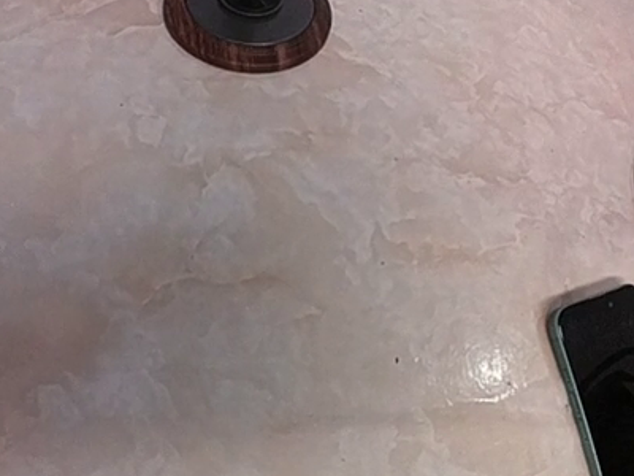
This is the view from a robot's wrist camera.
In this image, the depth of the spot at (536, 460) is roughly 23.7 cm.
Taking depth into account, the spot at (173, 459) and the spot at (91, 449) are 3.3 cm apart.
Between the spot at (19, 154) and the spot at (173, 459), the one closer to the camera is the spot at (173, 459).
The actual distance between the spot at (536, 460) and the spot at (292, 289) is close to 14.1 cm.
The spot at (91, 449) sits 19.4 cm from the camera.
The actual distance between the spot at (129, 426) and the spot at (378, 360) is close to 10.8 cm.
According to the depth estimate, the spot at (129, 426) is 20.2 cm from the camera.
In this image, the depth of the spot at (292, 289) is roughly 24.1 cm.
